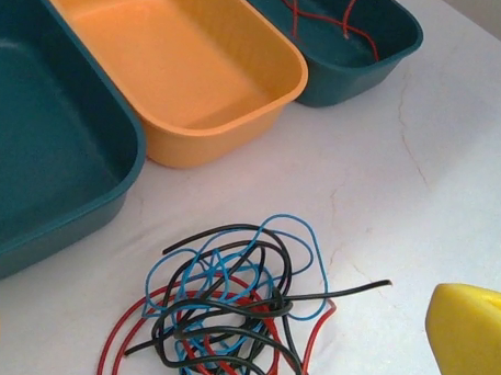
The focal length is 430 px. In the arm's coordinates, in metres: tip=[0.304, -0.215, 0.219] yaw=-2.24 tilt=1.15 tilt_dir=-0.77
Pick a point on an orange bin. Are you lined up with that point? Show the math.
Orange bin: pixel (208, 74)
Going straight down, the gripper lands: below the image
Gap right in the image ≈ 0.040 m
Gap up in the image ≈ 0.296 m
Image right, in the arm's axes = (cos(yaw), sin(yaw)) = (cos(-2.24), sin(-2.24)) = (-0.620, -0.784)
Image up, in the arm's axes = (-sin(yaw), cos(yaw)) = (0.784, -0.620)
Move = gap right × image right + gap up × image up = 0.040 × (-0.620, -0.784) + 0.296 × (0.784, -0.620) = (0.207, -0.215) m
Goal = tip + move = (0.304, -0.215) + (0.207, -0.215) = (0.511, -0.430) m
Distance to move = √(0.207² + (-0.215)²) = 0.298 m
Lined up (within 0.02 m)? 0.298 ≥ 0.02, so no
